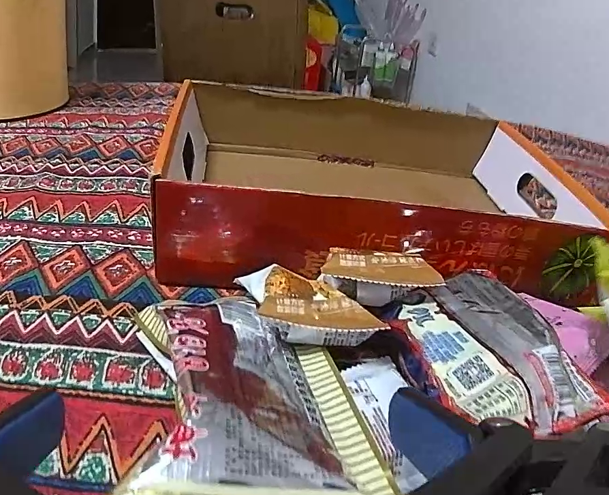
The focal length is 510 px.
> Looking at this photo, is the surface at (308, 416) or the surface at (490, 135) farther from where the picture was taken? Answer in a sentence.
Of the two, the surface at (308, 416) and the surface at (490, 135), the farther is the surface at (490, 135).
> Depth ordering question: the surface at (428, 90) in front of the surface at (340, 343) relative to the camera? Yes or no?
no
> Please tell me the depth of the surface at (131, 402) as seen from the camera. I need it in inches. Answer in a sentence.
The range from the camera to the surface at (131, 402) is 8.6 in.
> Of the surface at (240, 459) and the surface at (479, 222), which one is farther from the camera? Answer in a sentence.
Comparing the surface at (240, 459) and the surface at (479, 222), the more distant object is the surface at (479, 222).
